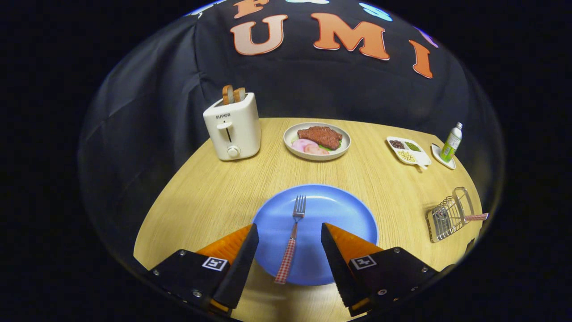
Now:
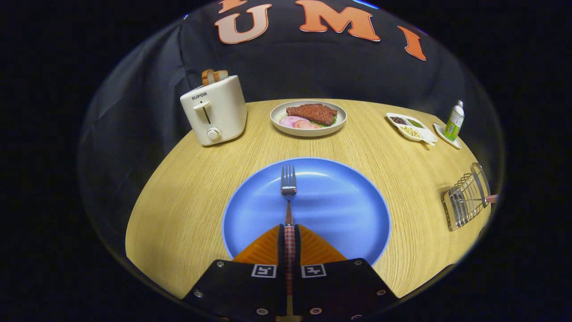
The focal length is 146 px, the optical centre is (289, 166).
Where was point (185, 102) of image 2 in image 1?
[209, 120]
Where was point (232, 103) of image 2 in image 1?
[251, 124]
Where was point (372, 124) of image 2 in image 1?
[372, 149]
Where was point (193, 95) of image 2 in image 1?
[217, 114]
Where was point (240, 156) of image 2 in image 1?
[257, 174]
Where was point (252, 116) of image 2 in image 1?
[265, 134]
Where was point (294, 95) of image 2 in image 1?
[303, 114]
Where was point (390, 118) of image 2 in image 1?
[390, 142]
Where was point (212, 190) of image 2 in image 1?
[234, 203]
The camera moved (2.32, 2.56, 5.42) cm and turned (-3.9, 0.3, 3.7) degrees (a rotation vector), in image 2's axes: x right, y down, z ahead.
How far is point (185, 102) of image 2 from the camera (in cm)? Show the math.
Same point in image 1: (209, 120)
Lens distortion: too large to triangulate
Depth by eye ~ 21.9 cm
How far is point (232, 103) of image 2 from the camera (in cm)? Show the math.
Same point in image 1: (251, 124)
Lens distortion: too large to triangulate
Depth by eye ~ 27.2 cm
